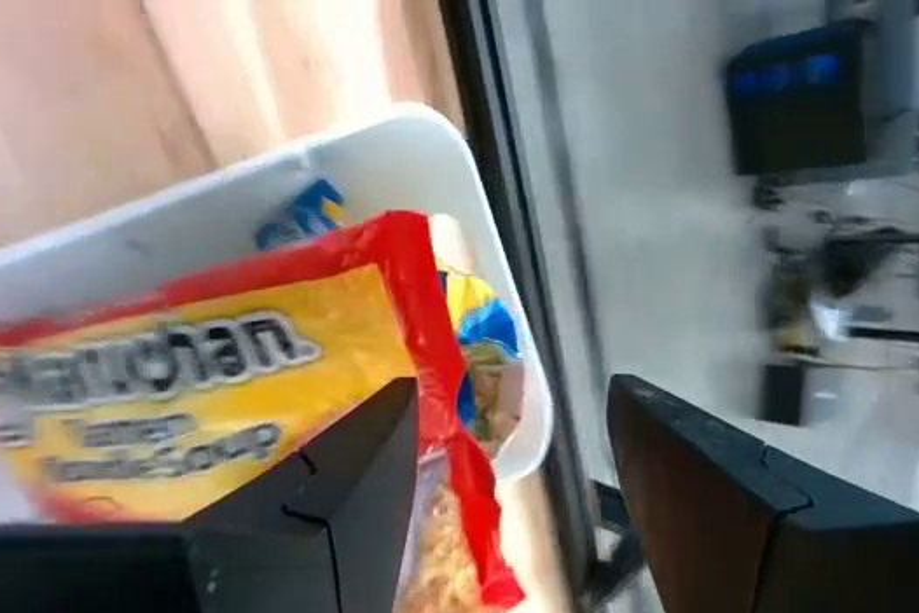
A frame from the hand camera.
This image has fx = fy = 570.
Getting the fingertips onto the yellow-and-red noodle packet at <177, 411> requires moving 7.7 cm to the left, 1.0 cm down and 1.5 cm forward.
